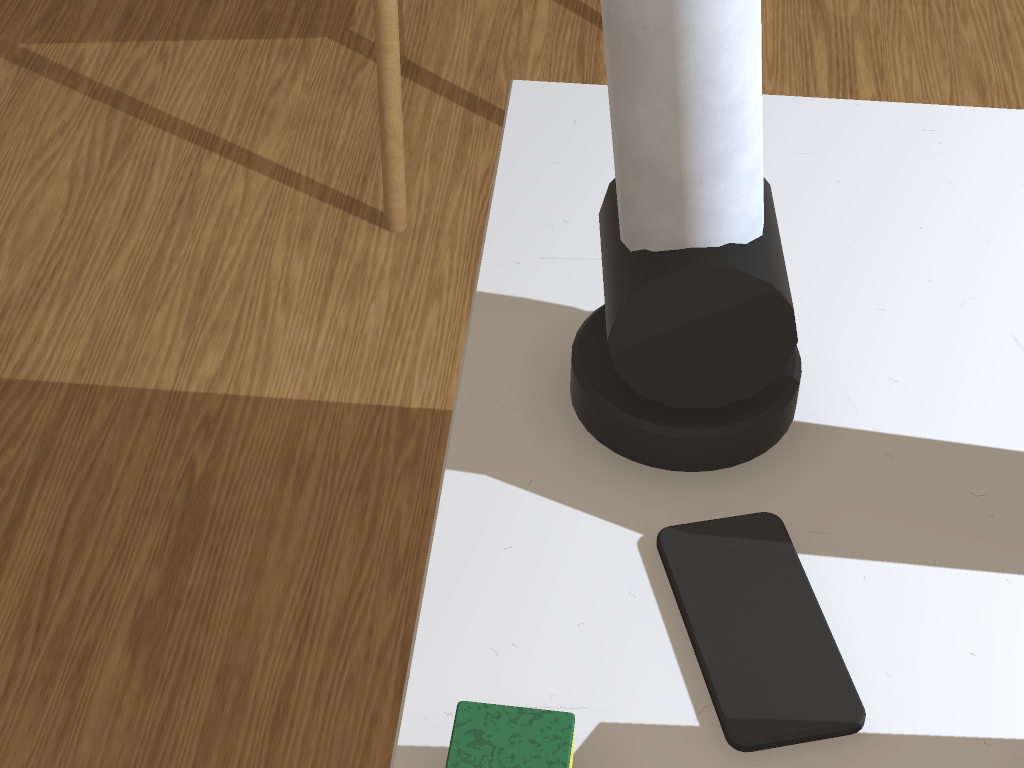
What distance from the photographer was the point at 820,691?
0.903m

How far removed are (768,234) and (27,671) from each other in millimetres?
1015

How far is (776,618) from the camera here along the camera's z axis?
3.078 ft

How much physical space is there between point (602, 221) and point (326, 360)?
1040 millimetres

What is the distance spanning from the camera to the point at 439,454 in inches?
75.97

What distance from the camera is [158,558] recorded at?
181.6 cm

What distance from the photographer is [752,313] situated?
0.958 metres

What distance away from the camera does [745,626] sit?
934 millimetres

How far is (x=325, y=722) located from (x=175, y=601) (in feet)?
0.720

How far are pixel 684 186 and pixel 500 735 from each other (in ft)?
0.976

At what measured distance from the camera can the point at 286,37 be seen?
255.3cm

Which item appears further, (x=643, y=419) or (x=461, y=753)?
(x=643, y=419)

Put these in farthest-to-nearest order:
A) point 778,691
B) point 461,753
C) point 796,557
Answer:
point 796,557 > point 778,691 > point 461,753

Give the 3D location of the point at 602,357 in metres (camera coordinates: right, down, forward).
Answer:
(0.054, -0.016, 1.050)

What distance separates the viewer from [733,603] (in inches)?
37.23

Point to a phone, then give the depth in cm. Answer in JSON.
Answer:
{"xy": [759, 633], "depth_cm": 93.1}

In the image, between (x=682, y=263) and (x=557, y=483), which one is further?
(x=557, y=483)

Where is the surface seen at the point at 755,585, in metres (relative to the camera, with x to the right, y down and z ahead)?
(0.132, 0.109, 0.955)
